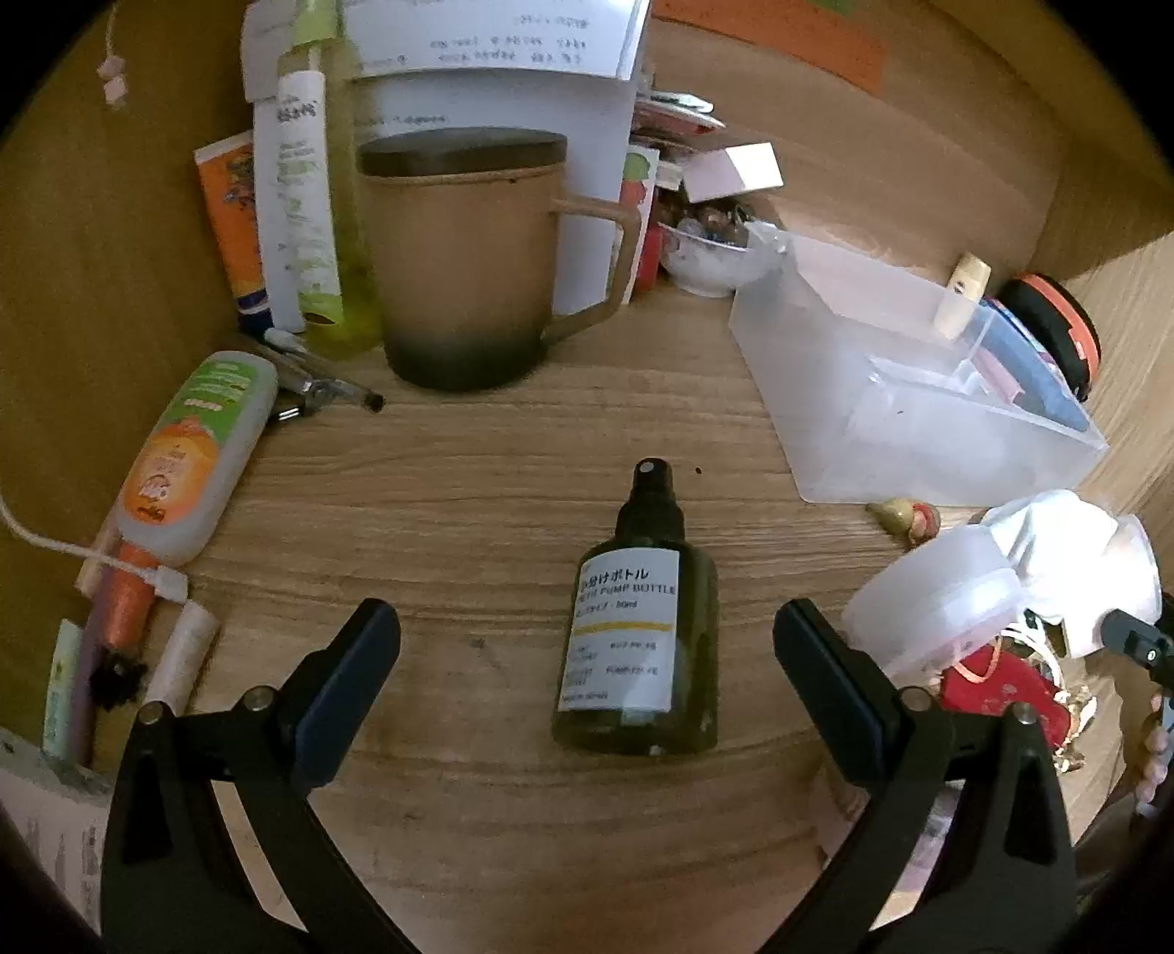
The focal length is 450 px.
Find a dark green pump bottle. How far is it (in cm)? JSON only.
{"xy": [637, 690], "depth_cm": 8.8}
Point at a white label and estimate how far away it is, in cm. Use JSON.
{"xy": [621, 650], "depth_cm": 9.5}
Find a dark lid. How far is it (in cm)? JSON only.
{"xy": [478, 147], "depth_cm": 12.3}
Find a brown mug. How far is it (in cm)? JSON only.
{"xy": [462, 210], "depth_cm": 13.7}
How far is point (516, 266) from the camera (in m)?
0.165
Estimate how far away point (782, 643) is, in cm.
9.9
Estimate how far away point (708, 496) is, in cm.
18.1
